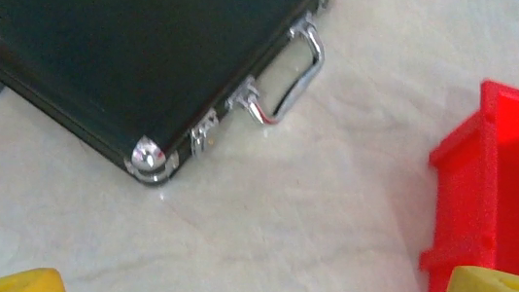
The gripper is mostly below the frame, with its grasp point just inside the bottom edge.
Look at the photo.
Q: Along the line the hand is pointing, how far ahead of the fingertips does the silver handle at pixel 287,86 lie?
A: Around 27 centimeters forward.
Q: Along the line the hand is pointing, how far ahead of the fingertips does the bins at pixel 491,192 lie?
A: Around 13 centimeters forward.
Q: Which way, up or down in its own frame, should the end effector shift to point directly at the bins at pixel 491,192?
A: For pointing at the bins at pixel 491,192, the required vertical shift in the gripper's frame is down.
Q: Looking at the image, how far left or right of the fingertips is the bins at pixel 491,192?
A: Around 15 centimeters to the right.
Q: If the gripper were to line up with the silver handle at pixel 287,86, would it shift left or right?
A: From what I can see, right.
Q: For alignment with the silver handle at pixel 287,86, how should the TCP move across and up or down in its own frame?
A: You'd move 3 centimeters to the right and 3 centimeters down.
